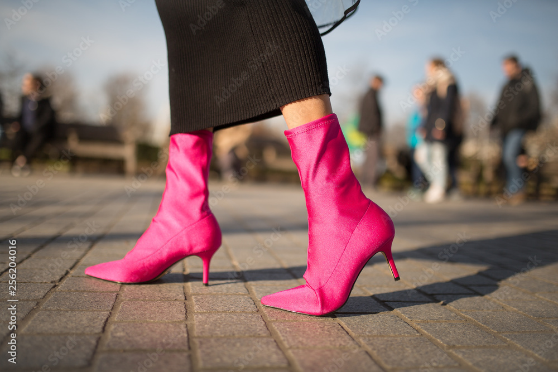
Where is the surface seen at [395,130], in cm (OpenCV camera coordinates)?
(1111, -530, 4031)

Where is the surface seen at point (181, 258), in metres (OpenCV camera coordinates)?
(-0.42, 0.31, 1.83)

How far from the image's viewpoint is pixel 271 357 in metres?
1.18

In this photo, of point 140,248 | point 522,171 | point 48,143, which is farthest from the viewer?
point 48,143

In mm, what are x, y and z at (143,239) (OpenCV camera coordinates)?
(-590, 233, 1843)

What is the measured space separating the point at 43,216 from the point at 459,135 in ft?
22.1

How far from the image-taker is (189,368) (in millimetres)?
1085

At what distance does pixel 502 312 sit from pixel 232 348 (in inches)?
45.1

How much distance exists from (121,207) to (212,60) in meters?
3.74

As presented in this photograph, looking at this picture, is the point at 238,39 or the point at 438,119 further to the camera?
the point at 438,119

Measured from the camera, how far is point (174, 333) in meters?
1.32

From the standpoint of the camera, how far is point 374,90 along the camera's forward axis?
30.5ft

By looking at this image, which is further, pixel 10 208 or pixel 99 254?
pixel 10 208

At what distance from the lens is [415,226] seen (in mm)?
4539

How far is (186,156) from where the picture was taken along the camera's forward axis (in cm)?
183

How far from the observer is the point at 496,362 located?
1209mm

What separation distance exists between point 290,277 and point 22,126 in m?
10.3

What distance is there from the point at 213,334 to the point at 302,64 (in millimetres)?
946

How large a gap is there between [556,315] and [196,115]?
166 centimetres

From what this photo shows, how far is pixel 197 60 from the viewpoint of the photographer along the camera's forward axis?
174 cm

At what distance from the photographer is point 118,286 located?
1820 mm

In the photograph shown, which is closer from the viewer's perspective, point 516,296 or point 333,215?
point 333,215

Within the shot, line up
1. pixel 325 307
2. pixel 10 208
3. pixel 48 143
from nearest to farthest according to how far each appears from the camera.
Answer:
pixel 325 307 → pixel 10 208 → pixel 48 143
